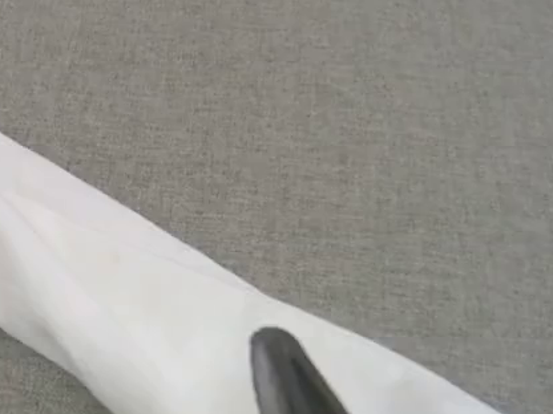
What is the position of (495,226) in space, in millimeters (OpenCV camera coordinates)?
(56, 6, 195)

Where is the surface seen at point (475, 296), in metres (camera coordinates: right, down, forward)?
(0.049, 0.023, 0.183)

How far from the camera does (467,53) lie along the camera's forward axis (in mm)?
234

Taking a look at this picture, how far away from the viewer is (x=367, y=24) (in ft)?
0.774

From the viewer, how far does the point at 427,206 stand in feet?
0.640

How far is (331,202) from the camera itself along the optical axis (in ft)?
0.625

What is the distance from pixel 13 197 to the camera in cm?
16.3

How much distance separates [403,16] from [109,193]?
119 mm

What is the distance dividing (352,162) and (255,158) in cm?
2.7

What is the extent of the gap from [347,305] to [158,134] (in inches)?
2.89

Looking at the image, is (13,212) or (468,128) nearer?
(13,212)

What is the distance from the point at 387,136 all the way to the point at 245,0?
0.071m

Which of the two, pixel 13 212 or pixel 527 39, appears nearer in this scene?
pixel 13 212

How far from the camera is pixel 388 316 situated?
17.4 centimetres

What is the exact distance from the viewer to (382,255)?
0.184 metres

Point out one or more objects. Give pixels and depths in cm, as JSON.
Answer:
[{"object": "long sleeve", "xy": [71, 270], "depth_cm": 15.5}]

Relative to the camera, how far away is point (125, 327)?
0.150 metres
